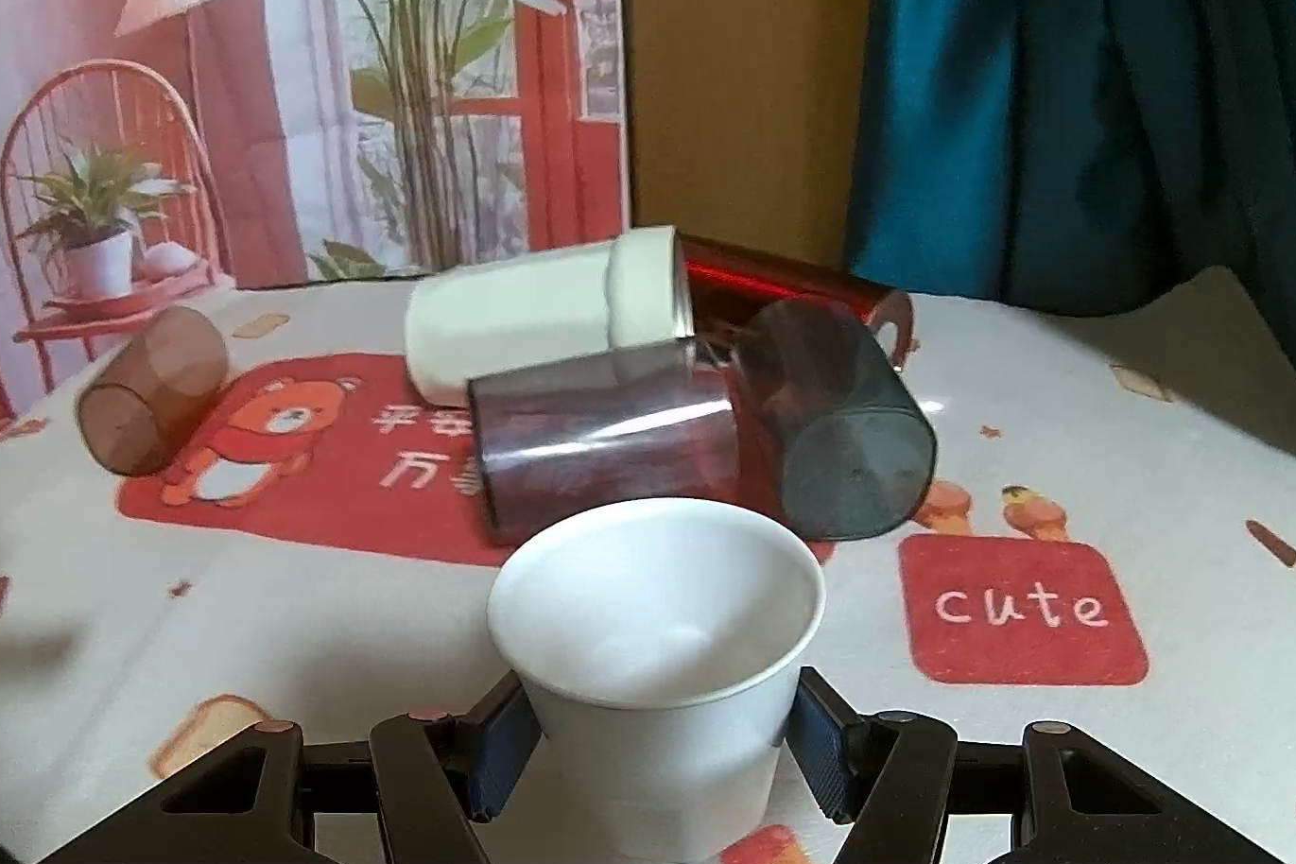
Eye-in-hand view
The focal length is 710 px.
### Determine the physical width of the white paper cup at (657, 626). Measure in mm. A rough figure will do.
I'd put it at 53 mm.

